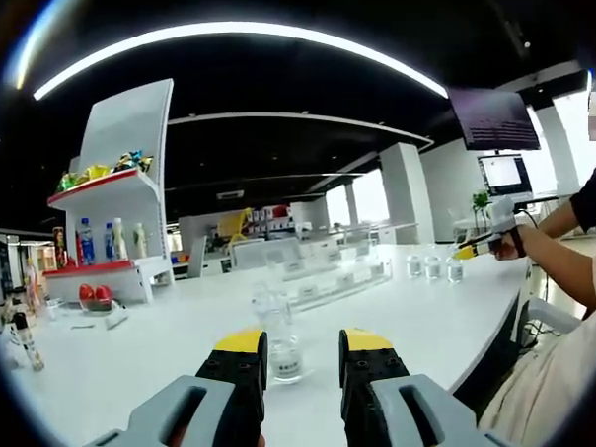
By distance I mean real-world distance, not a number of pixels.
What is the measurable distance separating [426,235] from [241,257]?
424.6 centimetres

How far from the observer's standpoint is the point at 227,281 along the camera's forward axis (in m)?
0.928

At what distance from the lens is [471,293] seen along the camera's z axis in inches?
11.99

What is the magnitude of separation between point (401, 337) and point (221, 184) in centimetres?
557.5

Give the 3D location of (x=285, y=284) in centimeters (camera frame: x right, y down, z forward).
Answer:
(-3.0, 14.9, 49.6)

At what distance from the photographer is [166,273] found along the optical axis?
0.932m

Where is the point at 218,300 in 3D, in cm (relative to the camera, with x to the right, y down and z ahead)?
(-26.0, 24.9, 61.3)

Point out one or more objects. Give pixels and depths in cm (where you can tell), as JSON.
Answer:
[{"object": "clear rack", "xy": [325, 277]}, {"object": "white counter", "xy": [157, 354], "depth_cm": 25.8}, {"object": "small clear bottle", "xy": [276, 335]}, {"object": "white shelf", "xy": [117, 216]}]

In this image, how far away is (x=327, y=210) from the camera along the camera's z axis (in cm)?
578.7

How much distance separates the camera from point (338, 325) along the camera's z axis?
35.0cm

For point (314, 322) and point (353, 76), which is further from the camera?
point (353, 76)

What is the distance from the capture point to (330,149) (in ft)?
14.972

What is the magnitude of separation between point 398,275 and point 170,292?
0.907m

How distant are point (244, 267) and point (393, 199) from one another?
432.2 centimetres

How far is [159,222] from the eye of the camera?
0.921m

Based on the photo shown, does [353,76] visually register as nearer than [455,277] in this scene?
No

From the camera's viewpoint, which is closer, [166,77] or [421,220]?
[166,77]

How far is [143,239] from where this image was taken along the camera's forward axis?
82.9 centimetres
